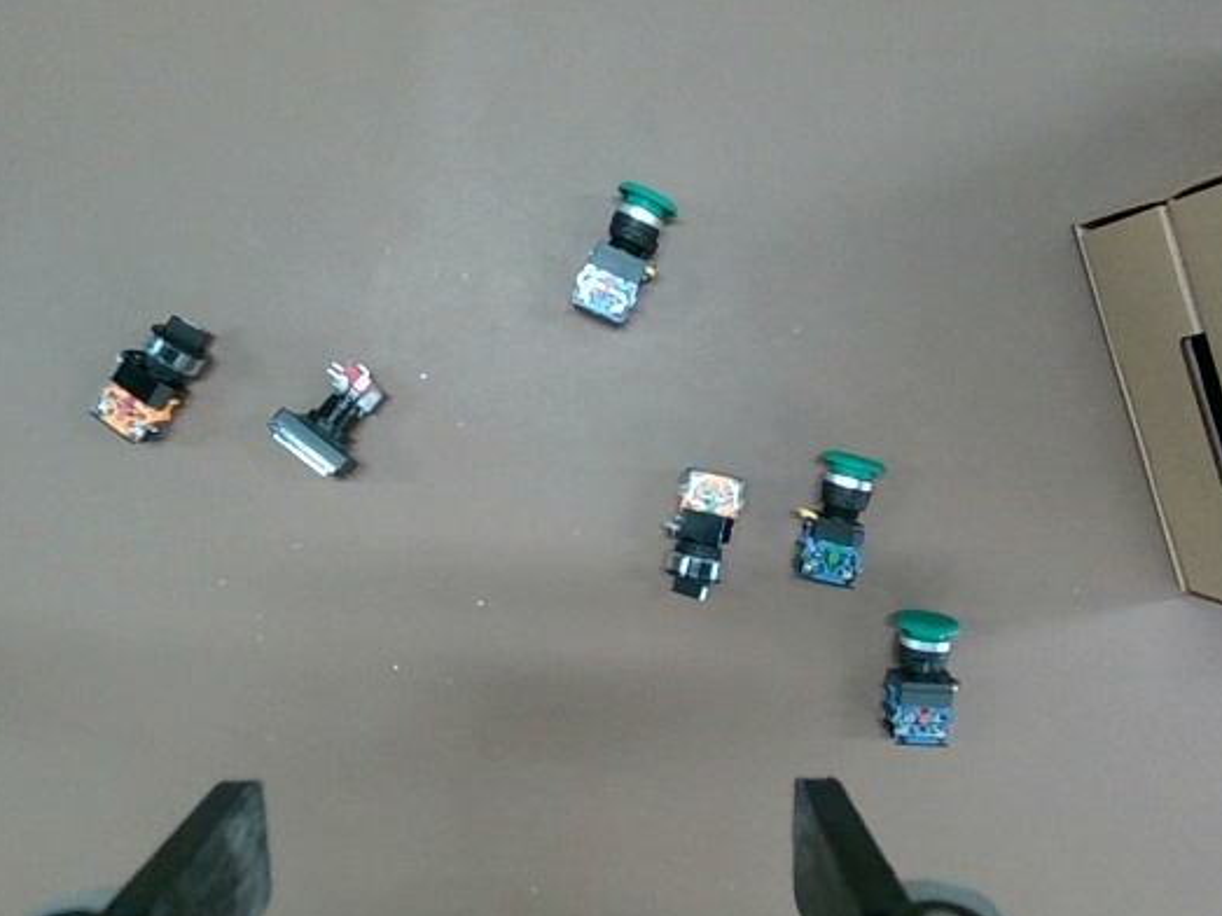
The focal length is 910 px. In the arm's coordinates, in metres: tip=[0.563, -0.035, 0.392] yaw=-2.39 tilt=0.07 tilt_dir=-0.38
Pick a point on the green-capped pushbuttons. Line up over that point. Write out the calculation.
Green-capped pushbuttons: at (849, 517)
Spot straight below the gripper: (586, 545)
Error right in the picture ≈ 0.161 m
Error up in the picture ≈ 0.017 m
Picture right, in the arm's axes = (cos(yaw), sin(yaw)) = (cos(-2.39), sin(-2.39)) = (-0.731, -0.683)
Picture up, in the arm's axes = (-sin(yaw), cos(yaw)) = (0.683, -0.731)
Move = error right · picture right + error up · picture up = 0.161 · (-0.731, -0.683) + 0.017 · (0.683, -0.731) = (-0.106, -0.122) m
Goal = tip + move = (0.563, -0.035) + (-0.106, -0.122) = (0.457, -0.157) m
Distance to move = √((-0.106)² + (-0.122)²) = 0.162 m
Lined up to begin with (within 0.02 m)? 0.162 ≥ 0.02, so no
